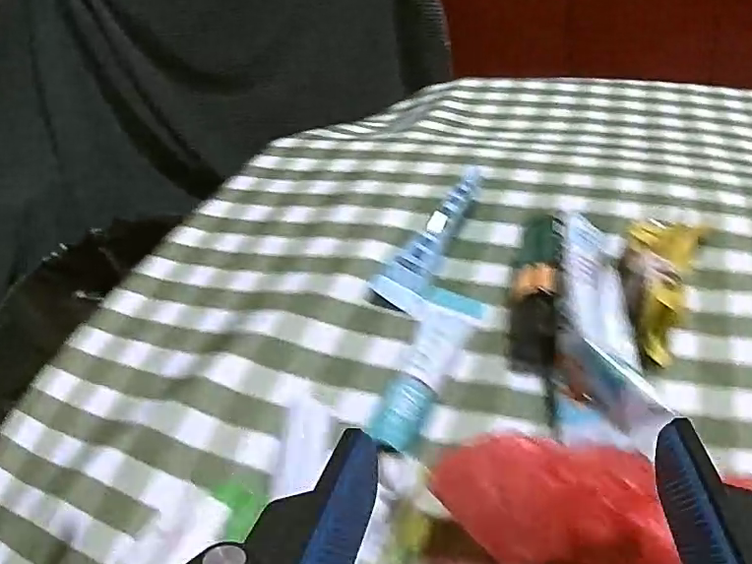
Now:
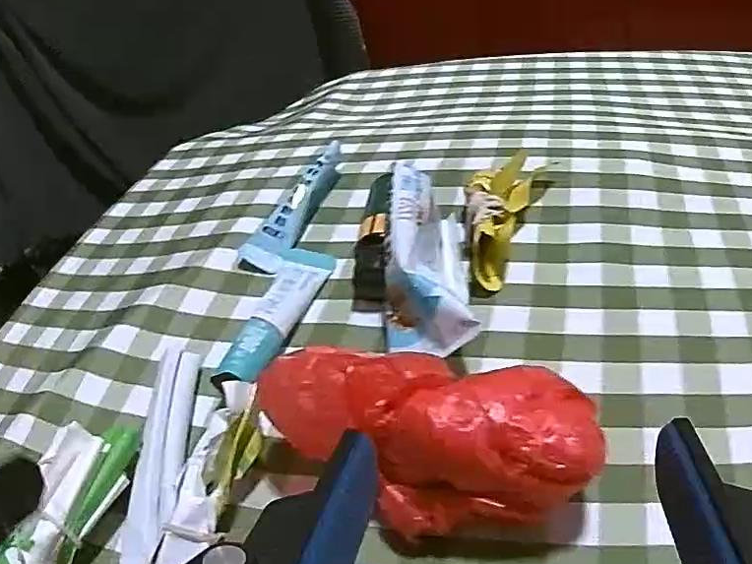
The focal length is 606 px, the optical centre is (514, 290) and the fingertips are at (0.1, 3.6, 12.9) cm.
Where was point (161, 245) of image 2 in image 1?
[271, 260]
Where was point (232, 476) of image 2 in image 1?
out of view
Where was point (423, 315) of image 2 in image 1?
[606, 396]
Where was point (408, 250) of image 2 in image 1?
[590, 319]
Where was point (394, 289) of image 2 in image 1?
[571, 360]
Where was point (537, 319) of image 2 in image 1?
[705, 399]
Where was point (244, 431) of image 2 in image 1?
[409, 517]
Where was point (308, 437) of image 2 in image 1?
[494, 533]
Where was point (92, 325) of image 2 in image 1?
[190, 347]
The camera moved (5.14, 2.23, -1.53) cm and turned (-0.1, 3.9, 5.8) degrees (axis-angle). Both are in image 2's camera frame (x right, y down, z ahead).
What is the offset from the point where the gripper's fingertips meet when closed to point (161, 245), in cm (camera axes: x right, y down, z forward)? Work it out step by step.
Match in image 1: (271, 260)
Lens distortion: too large to triangulate
Depth ≈ 28.7 cm
Right of the camera ≈ -19.1 cm
Down from the camera ≈ -2.5 cm
From the fingertips = (right, down, depth) − fingertips = (-19.1, -2.5, 28.7) − (0.1, 3.6, 12.9) = (-19.2, -6.1, 15.8) cm
Between the fingers? no
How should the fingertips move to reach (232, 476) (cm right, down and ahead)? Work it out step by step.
Match in image 1: out of view, so can't triangulate
Depth ≈ 16.5 cm
Right of the camera ≈ -8.6 cm
Down from the camera ≈ 5.7 cm
From the fingertips = (right, down, depth) − fingertips = (-8.6, 5.7, 16.5) − (0.1, 3.6, 12.9) = (-8.7, 2.1, 3.6) cm
Between the fingers? no
